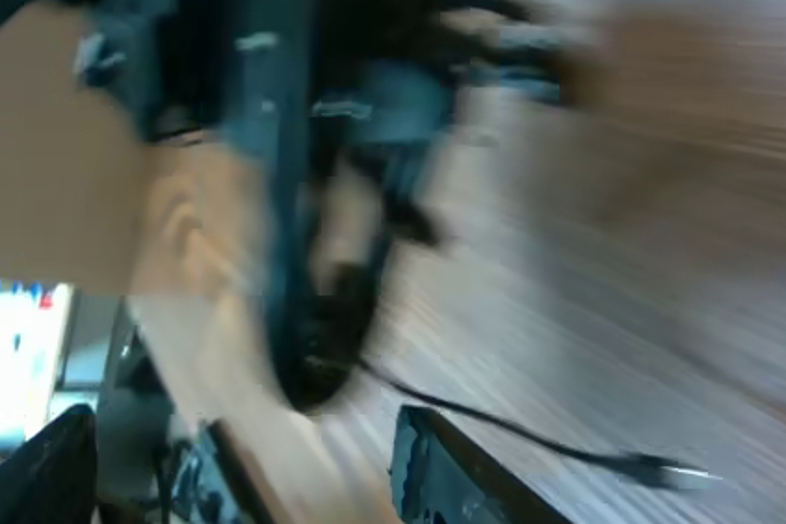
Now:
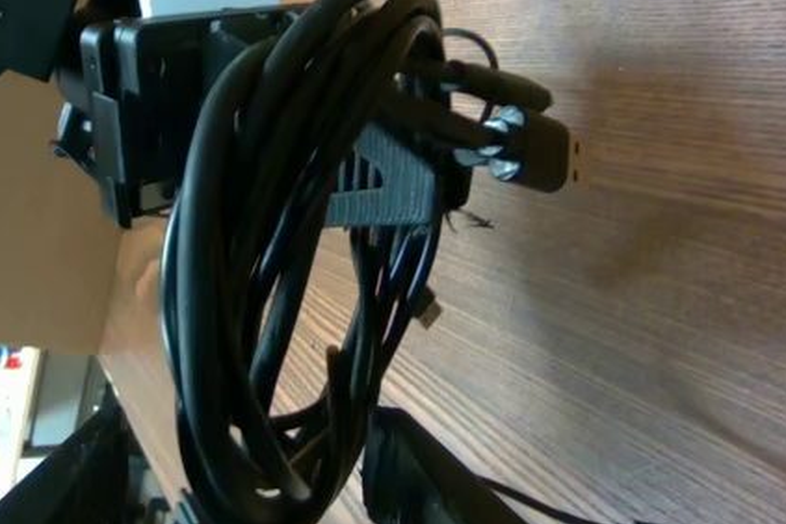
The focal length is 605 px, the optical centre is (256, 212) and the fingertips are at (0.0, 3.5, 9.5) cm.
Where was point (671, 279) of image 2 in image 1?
[675, 221]
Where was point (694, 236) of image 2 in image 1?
[700, 179]
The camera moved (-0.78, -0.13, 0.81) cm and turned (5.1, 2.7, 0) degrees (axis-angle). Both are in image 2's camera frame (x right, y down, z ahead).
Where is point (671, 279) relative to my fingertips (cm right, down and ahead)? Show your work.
Same point in image 1: (675, 221)
Lens distortion: small
With the camera's turn undone = (675, 221) rotated by (-5.1, -2.7, 0) degrees = (636, 274)
Parallax in x = 636 - 671 = -35 px
Pixels from centre = 636 - 256 = 380 px
Depth = (focal length * move right - pixels from centre * move ahead) / parallax = (605 * (-0.78) - 380 * 0.81) / (-35) = (-471.9 - 307.8) / (-35) = -779.7 / (-35) = 22.3 cm
Right of the camera: about 15.5 cm
Down from the camera: about 2.5 cm
Offset = (right, down, depth) - fingertips = (15.5, 2.5, 22.3) - (0.0, 3.5, 9.5) = (15.5, -1.0, 12.8) cm
Between the fingers? no
